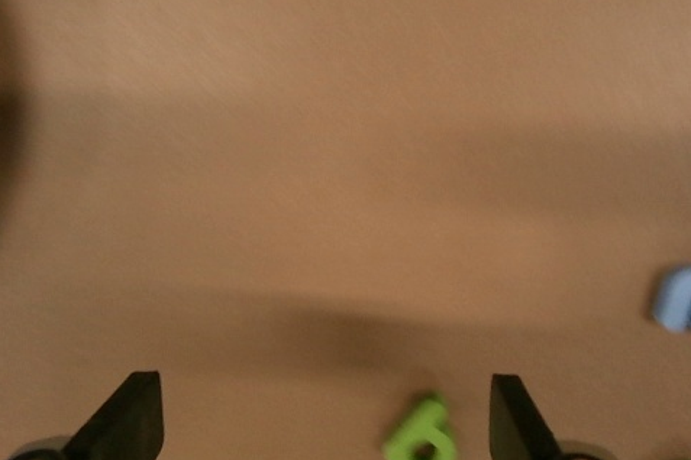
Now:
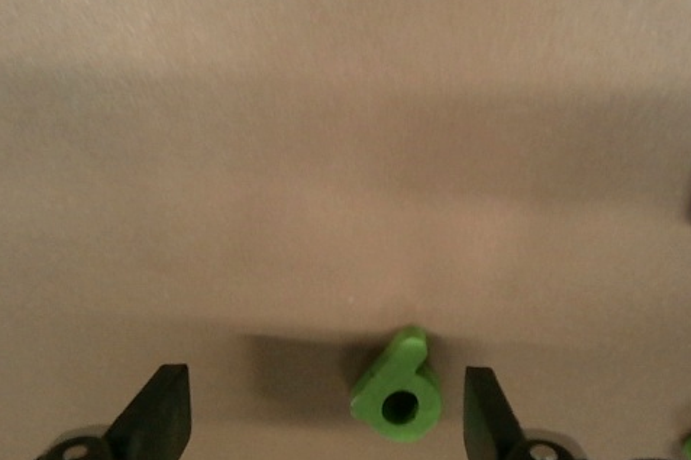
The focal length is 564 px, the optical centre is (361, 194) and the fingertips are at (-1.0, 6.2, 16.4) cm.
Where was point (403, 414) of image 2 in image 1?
out of view
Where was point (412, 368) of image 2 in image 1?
[432, 423]
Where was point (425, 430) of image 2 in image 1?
out of view
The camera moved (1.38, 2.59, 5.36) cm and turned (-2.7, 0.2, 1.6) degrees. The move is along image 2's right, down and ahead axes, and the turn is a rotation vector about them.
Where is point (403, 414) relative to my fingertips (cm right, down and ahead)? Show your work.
Same point in image 1: out of view, so can't triangulate
Depth ≈ 17.1 cm
Right of the camera = (x - centre x) × depth / focal length = (403 - 361) × 17.1 / 564 = 1.3 cm
Down from the camera = (y - centre y) × depth / focal length = (414 - 194) × 17.1 / 564 = 6.7 cm
Offset = (right, down, depth) - fingertips = (1.3, 6.7, 17.1) - (-1.0, 6.2, 16.4) = (2.3, 0.5, 0.7) cm
Between the fingers? maybe
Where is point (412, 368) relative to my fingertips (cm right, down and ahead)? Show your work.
Same point in image 1: (432, 423)
Lens distortion: small
Corrected for the turn = (432, 423) rotated by (2.7, -0.2, -1.6) degrees = (435, 391)
Disparity in x = 435 - 412 = 23 px
Pixels from centre = 435 - 361 = 74 px
Depth = (focal length × move right - pixels from centre × move ahead) / disparity = (564 × 1.38 - 74 × 5.36) / 23 = (778.32 - 396.64) / 23 = 381.68 / 23 = 16.6 cm
Right of the camera = (x - centre x) × depth / focal length = (412 - 361) × 16.6 / 564 = 1.5 cm
Down from the camera = (y - centre y) × depth / focal length = (368 - 194) × 16.6 / 564 = 5.1 cm
Offset = (right, down, depth) - fingertips = (1.5, 5.1, 16.6) - (-1.0, 6.2, 16.4) = (2.5, -1.1, 0.2) cm
Between the fingers? maybe
